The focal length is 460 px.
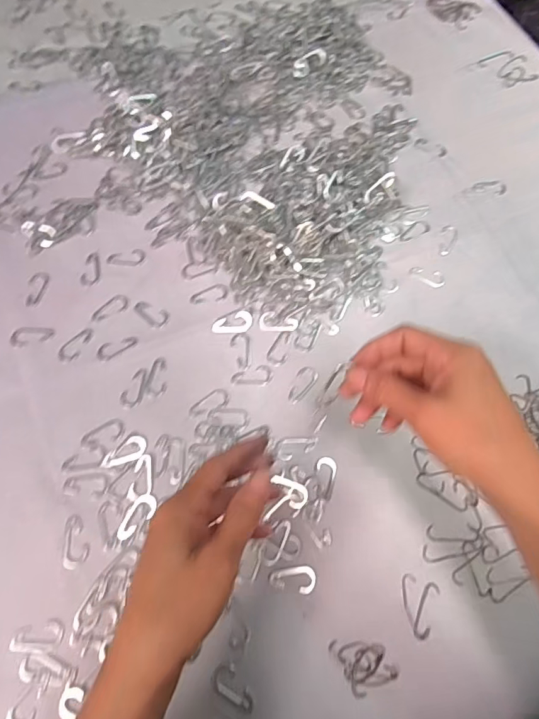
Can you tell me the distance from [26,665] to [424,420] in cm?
33.4

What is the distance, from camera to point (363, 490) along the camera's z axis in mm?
388

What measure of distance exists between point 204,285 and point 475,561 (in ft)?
1.128

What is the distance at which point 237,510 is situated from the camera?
0.837ft

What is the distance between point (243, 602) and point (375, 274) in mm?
326

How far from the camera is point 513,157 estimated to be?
528 millimetres

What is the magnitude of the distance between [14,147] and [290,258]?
0.340 metres

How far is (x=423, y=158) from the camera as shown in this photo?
1.732ft

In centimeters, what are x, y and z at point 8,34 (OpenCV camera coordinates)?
(-33.0, -41.1, 57.7)

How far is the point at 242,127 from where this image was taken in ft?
1.737

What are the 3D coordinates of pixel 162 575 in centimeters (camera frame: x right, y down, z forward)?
(-5.5, 11.1, 23.5)

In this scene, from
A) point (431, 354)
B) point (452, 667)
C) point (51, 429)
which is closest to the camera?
point (431, 354)

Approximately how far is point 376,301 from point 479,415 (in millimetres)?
237

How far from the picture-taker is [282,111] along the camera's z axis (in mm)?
546

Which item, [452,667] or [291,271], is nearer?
[452,667]

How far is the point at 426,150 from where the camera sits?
531 mm

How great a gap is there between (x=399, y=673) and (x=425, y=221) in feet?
1.381

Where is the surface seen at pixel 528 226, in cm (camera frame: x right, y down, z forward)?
(27.9, -14.3, 49.2)

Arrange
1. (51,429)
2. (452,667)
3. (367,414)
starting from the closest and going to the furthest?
(367,414) < (452,667) < (51,429)

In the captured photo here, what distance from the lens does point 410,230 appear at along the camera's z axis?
1.600 ft

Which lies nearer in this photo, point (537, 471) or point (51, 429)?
point (537, 471)

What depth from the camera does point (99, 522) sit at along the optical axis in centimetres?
37.1

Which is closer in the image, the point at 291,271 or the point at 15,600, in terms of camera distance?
the point at 15,600
